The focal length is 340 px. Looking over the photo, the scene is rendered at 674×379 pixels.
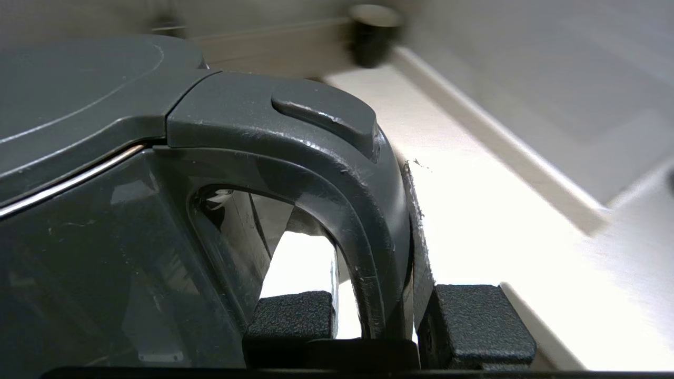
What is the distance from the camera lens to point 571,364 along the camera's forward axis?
395 mm

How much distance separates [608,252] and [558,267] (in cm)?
10.1

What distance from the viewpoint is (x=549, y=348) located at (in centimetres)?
41.7

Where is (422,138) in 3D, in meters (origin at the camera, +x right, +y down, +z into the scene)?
(0.154, -0.104, 0.610)

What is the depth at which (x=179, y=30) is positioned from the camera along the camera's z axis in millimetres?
568

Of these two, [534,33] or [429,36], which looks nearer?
[534,33]

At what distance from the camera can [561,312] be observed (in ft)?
1.41

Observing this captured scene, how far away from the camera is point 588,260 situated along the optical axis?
1.602 ft

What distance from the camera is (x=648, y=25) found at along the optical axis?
38.3 centimetres

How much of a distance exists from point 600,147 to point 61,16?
2.531 feet

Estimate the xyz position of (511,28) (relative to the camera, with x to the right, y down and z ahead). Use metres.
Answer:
(0.263, -0.252, 0.506)

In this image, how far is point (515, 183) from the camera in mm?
569

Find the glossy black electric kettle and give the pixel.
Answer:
(79, 131)

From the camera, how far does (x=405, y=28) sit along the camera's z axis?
67.0 cm

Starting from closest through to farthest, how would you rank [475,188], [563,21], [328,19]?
[563,21] < [475,188] < [328,19]

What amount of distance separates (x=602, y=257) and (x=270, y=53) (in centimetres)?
67.0

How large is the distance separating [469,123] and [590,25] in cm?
22.2

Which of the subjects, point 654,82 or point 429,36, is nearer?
point 654,82
